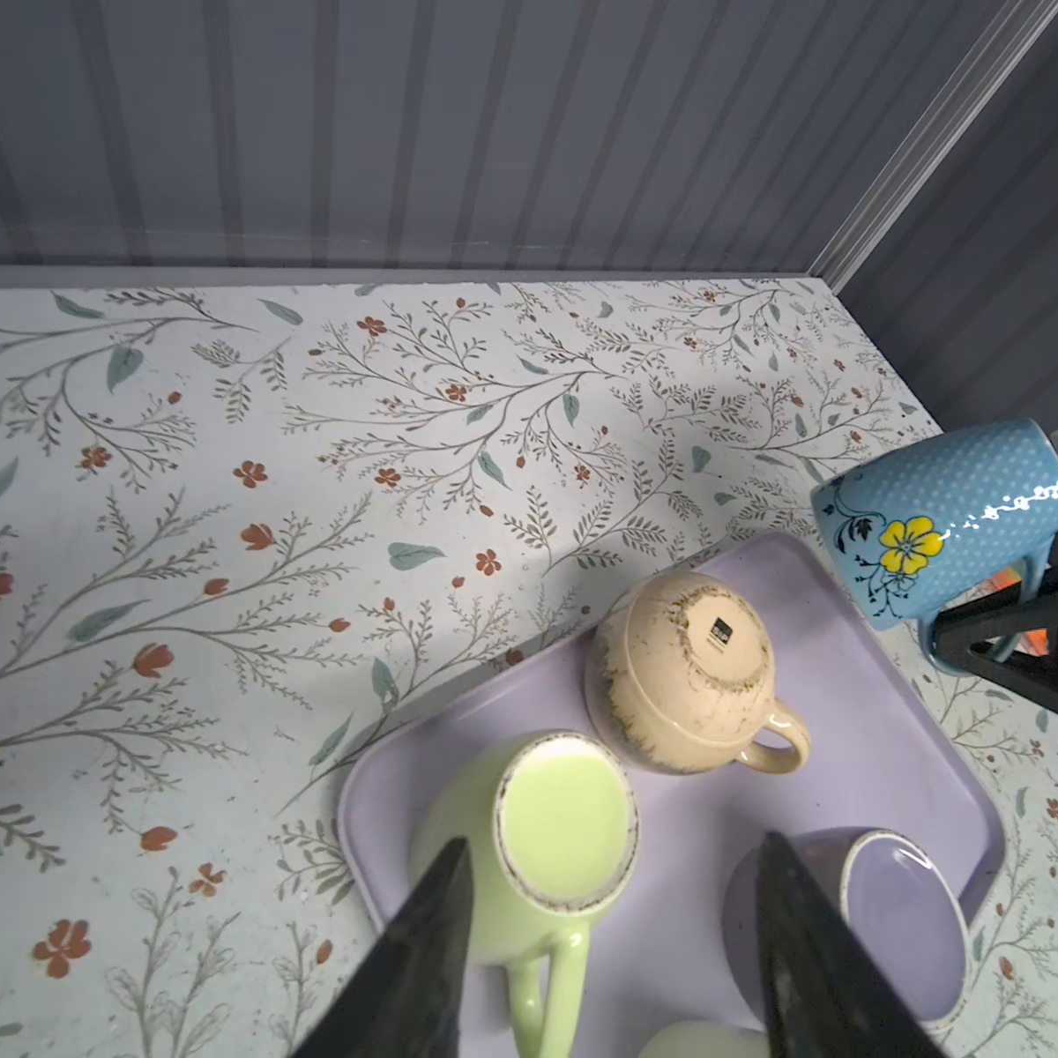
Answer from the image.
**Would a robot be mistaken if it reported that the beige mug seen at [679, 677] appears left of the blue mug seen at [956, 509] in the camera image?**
no

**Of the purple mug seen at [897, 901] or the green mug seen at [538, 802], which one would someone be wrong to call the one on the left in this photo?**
the purple mug

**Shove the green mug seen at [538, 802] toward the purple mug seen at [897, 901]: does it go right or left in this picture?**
right

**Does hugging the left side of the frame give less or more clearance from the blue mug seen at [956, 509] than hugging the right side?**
more

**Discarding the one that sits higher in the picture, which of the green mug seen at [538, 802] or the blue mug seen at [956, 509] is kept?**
the green mug

